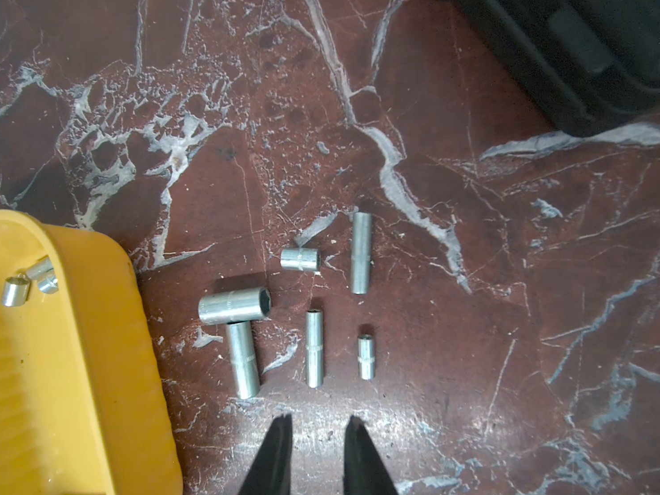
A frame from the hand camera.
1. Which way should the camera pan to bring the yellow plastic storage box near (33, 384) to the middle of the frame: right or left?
left
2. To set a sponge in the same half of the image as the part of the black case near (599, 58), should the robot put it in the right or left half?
right
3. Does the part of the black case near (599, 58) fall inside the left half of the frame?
no
